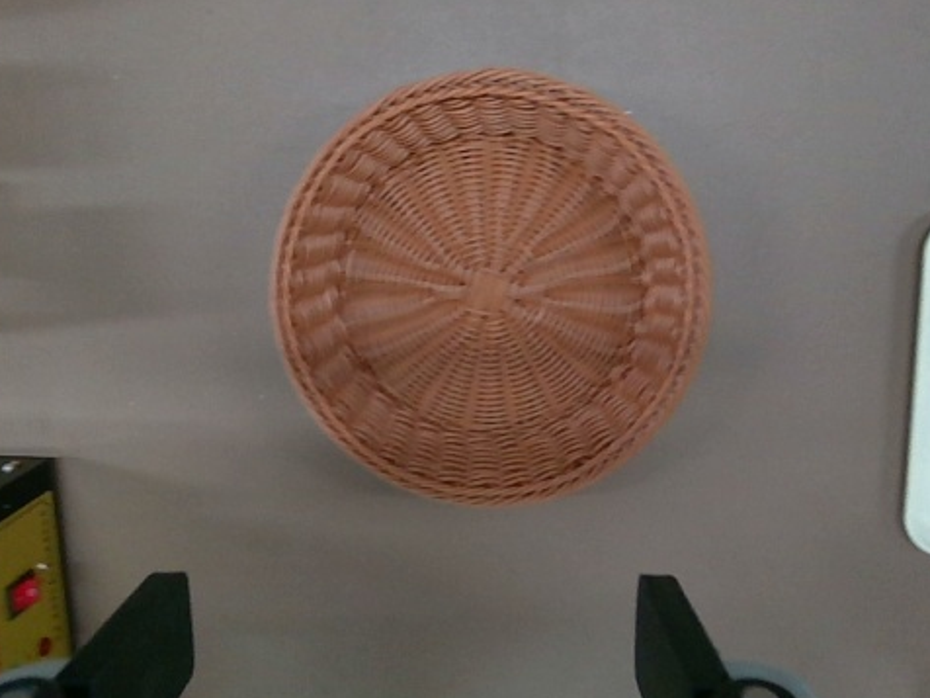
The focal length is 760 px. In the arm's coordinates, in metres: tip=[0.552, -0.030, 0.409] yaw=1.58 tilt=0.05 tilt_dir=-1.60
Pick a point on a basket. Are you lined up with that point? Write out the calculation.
Basket: pixel (491, 292)
Going straight down, the gripper lands at: (483, 324)
Gap right in the image: about 0.006 m
Gap up in the image: about 0.024 m
Image right, in the arm's axes = (cos(yaw), sin(yaw)) = (cos(1.58), sin(1.58)) = (-0.009, 1.000)
Image up, in the arm's axes = (-sin(yaw), cos(yaw)) = (-1.000, -0.009)
Move = gap right * image right + gap up * image up = 0.006 * (-0.009, 1.000) + 0.024 * (-1.000, -0.009) = (-0.024, 0.006) m
Goal = tip + move = (0.552, -0.030) + (-0.024, 0.006) = (0.528, -0.024) m
Distance to move = sqrt((-0.024)^2 + 0.006^2) = 0.025 m
Lined up (within 0.02 m)? 0.025 >= 0.02, so no
